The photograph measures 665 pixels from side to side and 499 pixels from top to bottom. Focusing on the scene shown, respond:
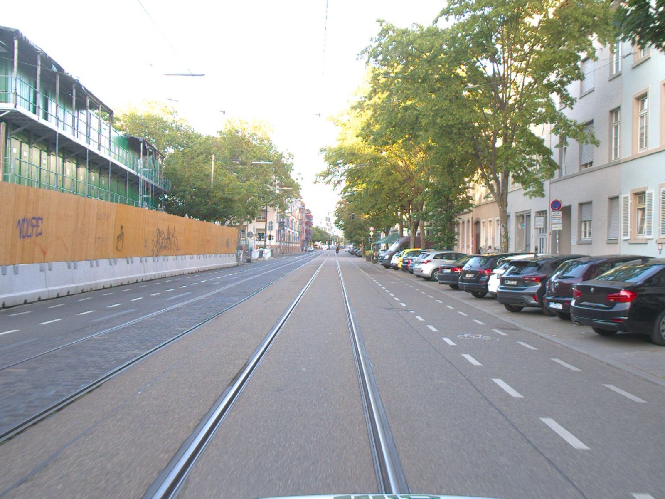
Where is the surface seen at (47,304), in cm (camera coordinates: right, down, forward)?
(-809, 148, 1933)

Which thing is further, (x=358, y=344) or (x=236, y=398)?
(x=358, y=344)

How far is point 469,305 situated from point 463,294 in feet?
13.3

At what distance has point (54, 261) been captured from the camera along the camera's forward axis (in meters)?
20.2

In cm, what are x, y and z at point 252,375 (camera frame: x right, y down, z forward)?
(-99, 149, 838)

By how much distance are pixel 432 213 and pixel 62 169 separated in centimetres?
1935

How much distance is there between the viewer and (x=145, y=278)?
29.4 metres

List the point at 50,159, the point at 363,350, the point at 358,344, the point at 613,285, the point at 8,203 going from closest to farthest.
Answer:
the point at 363,350, the point at 358,344, the point at 613,285, the point at 8,203, the point at 50,159

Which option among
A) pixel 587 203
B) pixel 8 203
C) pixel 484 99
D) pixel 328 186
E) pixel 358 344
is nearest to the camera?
pixel 358 344

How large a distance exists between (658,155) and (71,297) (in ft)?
64.5

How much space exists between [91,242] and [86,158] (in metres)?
15.4

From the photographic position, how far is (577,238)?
2982 centimetres

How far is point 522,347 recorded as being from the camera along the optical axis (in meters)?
11.5

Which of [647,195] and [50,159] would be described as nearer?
[647,195]

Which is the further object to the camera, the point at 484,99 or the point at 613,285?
the point at 484,99

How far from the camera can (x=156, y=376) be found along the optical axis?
8.17 metres

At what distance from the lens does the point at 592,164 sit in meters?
28.1

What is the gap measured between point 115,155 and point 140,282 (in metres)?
14.4

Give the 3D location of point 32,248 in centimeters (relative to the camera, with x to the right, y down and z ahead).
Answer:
(-824, -2, 1869)

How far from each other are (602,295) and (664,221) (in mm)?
11780

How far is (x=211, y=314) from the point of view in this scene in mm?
15907

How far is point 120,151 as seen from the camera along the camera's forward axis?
41670mm

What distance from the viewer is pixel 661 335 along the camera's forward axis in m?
11.5
